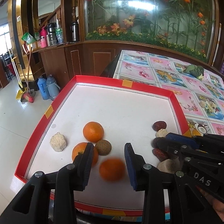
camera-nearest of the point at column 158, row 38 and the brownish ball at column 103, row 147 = brownish ball at column 103, row 147
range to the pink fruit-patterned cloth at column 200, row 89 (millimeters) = 356
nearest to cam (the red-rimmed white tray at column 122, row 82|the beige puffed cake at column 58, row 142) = beige puffed cake
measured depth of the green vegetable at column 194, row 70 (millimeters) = 434
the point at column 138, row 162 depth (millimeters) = 82
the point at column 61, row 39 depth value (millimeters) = 1147
